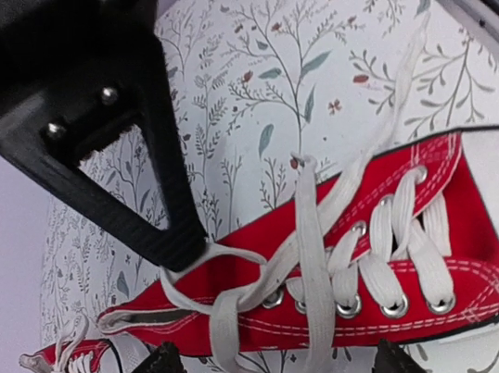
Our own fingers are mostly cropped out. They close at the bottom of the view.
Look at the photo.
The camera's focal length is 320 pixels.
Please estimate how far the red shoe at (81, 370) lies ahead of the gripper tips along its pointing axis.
6.3 cm

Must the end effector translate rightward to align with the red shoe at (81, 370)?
Nope

